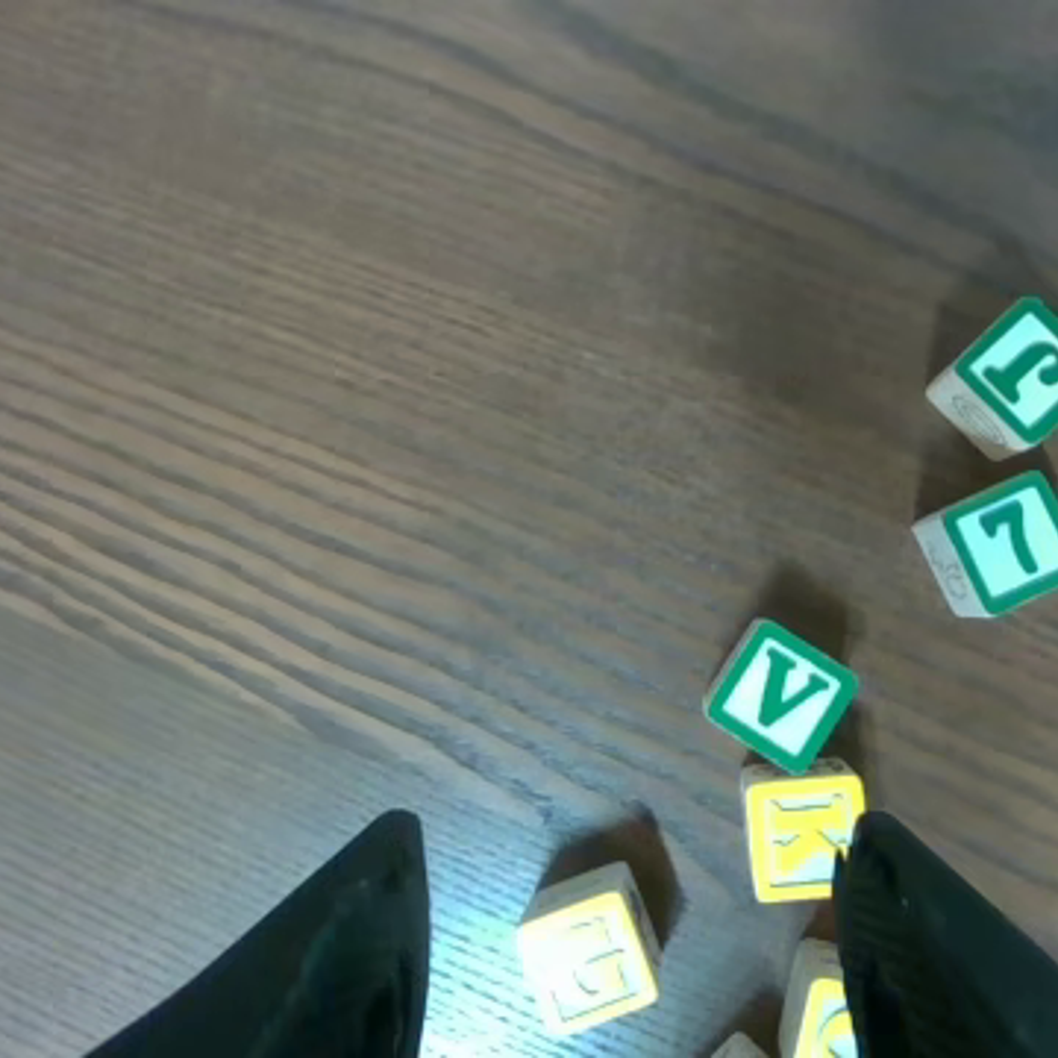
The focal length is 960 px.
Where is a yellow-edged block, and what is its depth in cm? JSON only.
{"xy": [803, 809], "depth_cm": 24.5}
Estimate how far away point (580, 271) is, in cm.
29.2
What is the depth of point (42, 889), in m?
0.29
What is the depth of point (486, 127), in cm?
29.8
